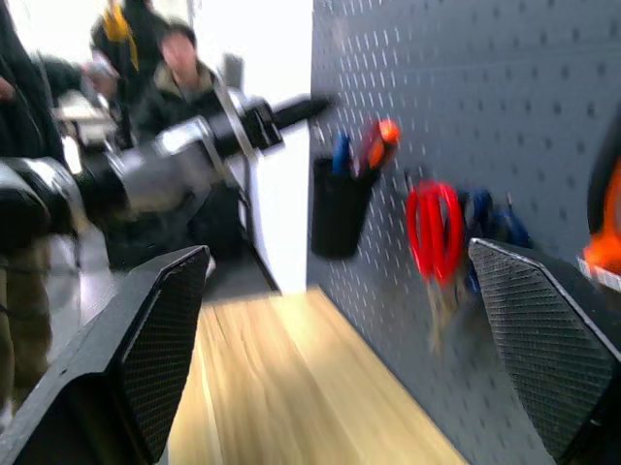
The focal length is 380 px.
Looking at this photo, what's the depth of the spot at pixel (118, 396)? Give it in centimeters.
About 5.9 cm.
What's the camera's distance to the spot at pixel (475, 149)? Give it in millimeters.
About 335 mm.
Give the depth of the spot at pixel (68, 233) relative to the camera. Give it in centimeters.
About 33.7 cm.
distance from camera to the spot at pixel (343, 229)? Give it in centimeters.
About 42.2 cm.
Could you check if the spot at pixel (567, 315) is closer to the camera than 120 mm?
Yes.
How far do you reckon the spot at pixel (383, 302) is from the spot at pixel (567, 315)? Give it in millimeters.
About 476 mm.
